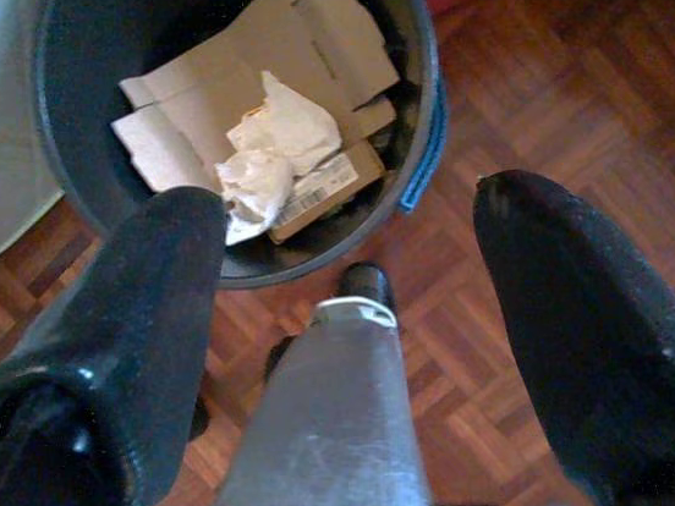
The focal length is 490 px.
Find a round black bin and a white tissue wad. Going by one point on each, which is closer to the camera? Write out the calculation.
Round black bin: pixel (113, 22), depth: about 38.0 cm
White tissue wad: pixel (292, 126), depth: about 44.3 cm
Comparison: 38.0 < 44.3
Closer to the camera: round black bin
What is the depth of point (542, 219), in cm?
7.3
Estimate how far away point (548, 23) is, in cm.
54.2
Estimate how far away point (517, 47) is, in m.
0.551
